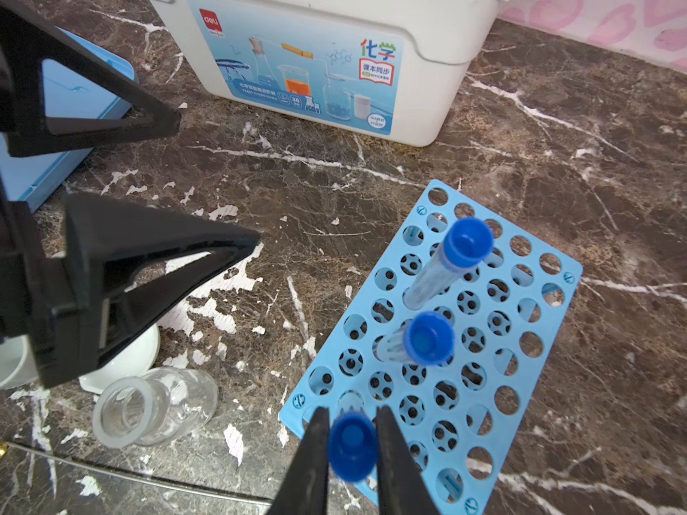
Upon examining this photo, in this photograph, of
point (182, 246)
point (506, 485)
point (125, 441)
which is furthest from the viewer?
point (506, 485)

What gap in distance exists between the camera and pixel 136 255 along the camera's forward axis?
3.36 inches

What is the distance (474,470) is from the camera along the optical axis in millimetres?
217

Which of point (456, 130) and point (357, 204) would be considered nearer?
point (357, 204)

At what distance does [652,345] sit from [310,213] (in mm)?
326

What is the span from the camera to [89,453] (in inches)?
9.03

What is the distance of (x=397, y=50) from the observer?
0.713 feet

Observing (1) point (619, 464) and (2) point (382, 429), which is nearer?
(2) point (382, 429)

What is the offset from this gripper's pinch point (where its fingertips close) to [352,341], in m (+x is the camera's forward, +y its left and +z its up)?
(0.101, -0.005, -0.002)

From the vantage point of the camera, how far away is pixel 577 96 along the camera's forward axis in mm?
335

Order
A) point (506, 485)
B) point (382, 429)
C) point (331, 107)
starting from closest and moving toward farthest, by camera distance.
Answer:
point (382, 429) < point (506, 485) < point (331, 107)

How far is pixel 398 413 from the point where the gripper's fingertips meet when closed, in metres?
0.10

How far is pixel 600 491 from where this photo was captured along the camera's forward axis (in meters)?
0.21

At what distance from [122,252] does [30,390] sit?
28.0cm

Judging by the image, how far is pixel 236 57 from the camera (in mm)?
273

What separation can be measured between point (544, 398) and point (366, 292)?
0.17 meters

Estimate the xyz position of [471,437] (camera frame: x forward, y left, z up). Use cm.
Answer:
(17.5, -7.9, -10.4)

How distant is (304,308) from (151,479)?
0.17 meters

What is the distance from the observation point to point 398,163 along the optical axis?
0.31 m

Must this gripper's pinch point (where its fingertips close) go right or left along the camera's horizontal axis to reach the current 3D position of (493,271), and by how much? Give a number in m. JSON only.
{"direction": "right", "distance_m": 0.109}

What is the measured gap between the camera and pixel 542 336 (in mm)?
192

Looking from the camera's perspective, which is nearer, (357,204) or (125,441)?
(125,441)

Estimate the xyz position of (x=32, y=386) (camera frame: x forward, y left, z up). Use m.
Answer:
(0.247, 0.260, -0.101)

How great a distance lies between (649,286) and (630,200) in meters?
0.09

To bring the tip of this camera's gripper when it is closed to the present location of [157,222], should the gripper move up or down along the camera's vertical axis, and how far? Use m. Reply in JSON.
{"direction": "up", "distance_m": 0.062}

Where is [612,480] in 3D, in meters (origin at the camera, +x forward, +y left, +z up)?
(0.212, -0.205, -0.159)

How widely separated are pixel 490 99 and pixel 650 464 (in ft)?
1.15
